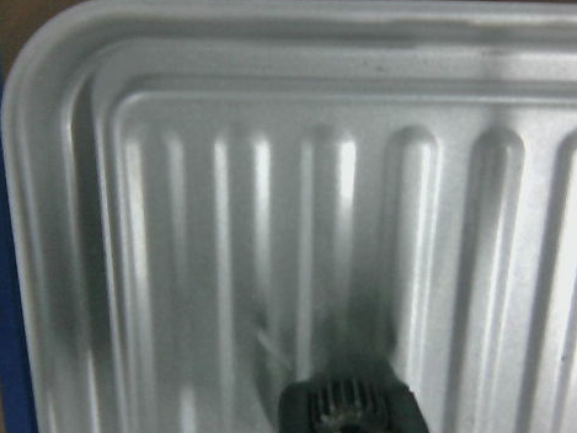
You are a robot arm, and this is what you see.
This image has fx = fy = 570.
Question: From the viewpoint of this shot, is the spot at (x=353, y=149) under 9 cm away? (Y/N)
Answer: N.

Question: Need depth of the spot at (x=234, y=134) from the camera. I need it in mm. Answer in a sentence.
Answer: The spot at (x=234, y=134) sits 141 mm from the camera.

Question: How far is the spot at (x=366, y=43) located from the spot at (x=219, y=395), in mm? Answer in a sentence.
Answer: In the real scene, the spot at (x=366, y=43) and the spot at (x=219, y=395) are separated by 102 mm, point to point.

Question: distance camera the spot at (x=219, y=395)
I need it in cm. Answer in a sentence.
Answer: The spot at (x=219, y=395) appears at a camera distance of 16 cm.

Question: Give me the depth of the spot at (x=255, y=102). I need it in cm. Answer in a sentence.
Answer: The camera is separated from the spot at (x=255, y=102) by 14 cm.

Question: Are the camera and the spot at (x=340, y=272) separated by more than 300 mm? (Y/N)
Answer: N.

